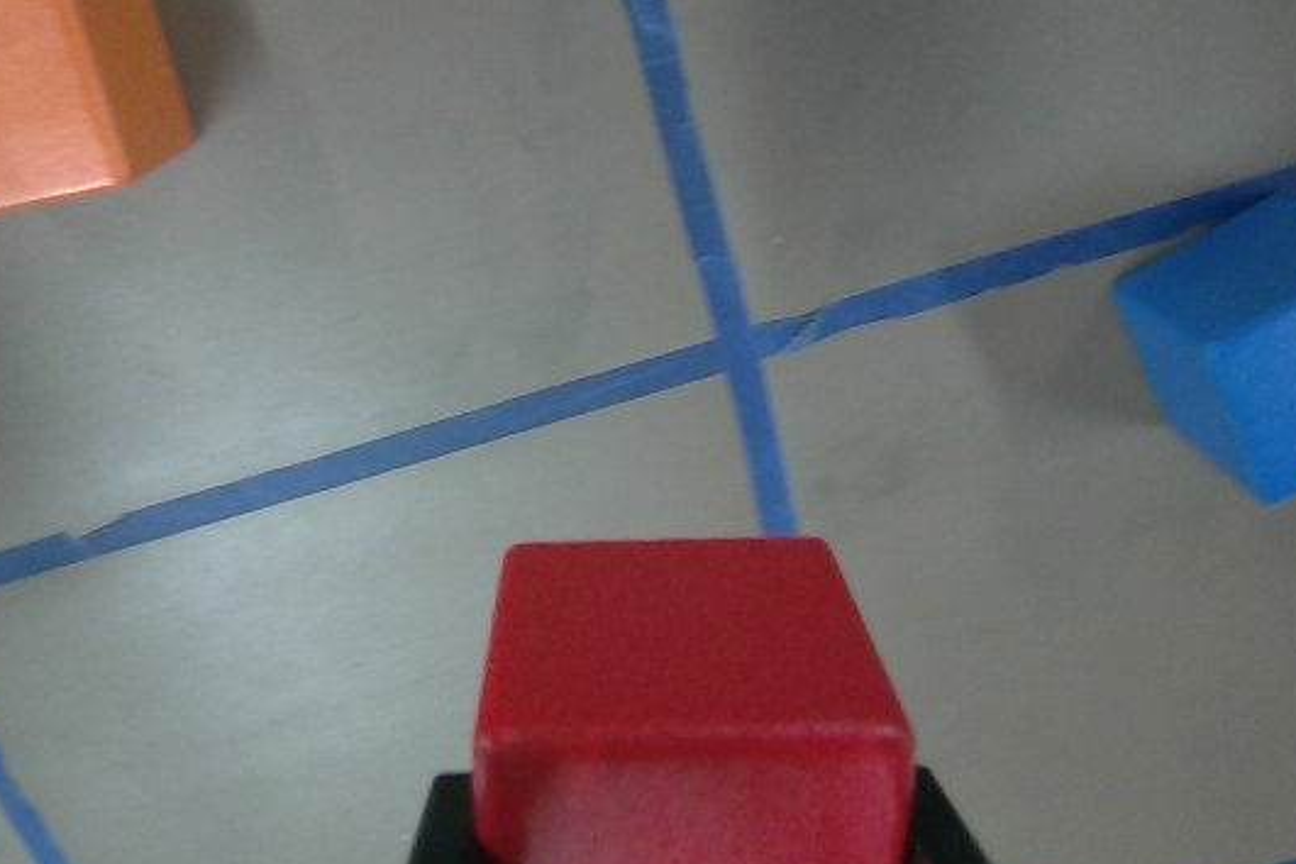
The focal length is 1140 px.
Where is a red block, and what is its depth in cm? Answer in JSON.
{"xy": [691, 782], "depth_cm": 12.7}
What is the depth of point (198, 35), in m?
0.265
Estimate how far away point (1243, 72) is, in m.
0.277
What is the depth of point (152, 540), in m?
0.317
